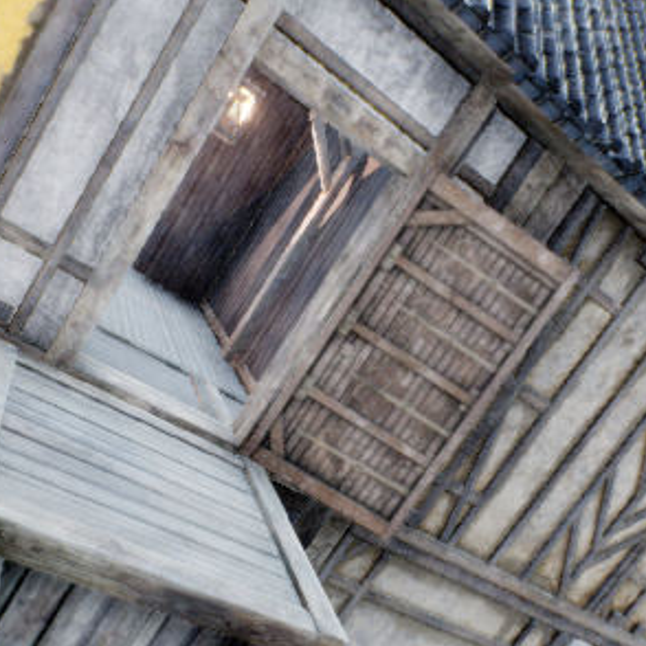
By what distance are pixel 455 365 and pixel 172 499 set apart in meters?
2.12

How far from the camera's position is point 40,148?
3877 mm

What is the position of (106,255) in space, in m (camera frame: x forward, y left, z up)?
(4.06, 1.24, 0.36)

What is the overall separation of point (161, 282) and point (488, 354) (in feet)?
19.5

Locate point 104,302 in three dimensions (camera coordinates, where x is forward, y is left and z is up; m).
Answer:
(4.13, 1.29, 0.10)

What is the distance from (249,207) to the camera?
9.67 m

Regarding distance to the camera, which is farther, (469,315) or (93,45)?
(469,315)

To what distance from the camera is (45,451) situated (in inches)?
122

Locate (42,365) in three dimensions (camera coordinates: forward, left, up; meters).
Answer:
(3.99, 1.61, -0.27)

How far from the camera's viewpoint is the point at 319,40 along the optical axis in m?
4.15

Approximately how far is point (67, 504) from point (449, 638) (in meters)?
4.23

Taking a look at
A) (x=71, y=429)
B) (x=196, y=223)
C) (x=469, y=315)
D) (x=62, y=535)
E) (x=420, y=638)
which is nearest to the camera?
(x=62, y=535)

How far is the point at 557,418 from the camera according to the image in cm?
549

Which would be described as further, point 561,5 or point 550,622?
point 550,622

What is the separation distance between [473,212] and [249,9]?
1743mm

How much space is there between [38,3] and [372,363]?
271cm

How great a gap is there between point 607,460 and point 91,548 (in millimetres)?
4567

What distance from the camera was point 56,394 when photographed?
378 cm

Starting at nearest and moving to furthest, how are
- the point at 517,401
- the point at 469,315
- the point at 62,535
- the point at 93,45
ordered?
the point at 62,535 → the point at 93,45 → the point at 469,315 → the point at 517,401

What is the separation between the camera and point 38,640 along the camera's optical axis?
2662 mm

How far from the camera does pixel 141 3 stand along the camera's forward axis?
3853 millimetres

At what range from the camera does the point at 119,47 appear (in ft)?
12.7

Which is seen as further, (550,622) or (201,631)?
(550,622)
